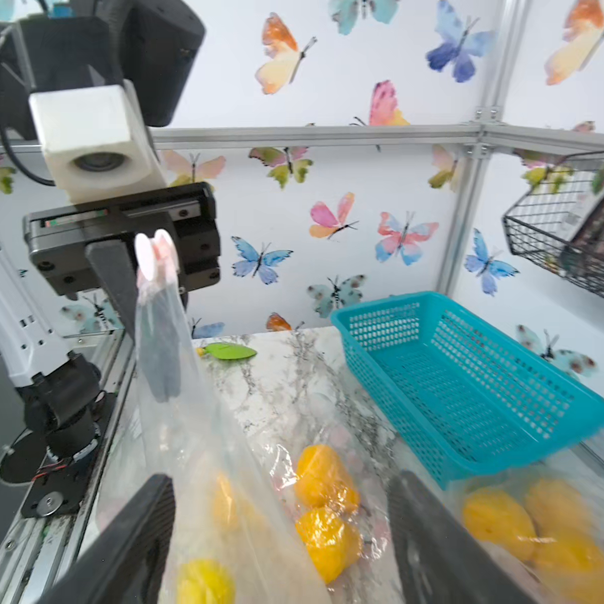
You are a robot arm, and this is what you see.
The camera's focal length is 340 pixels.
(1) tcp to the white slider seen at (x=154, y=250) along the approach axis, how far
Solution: I'd say 83 millimeters.
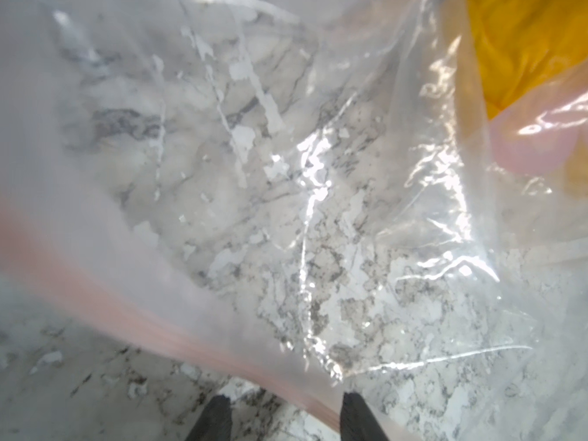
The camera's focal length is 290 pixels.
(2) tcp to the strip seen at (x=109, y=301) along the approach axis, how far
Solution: I'd say 5 millimeters.
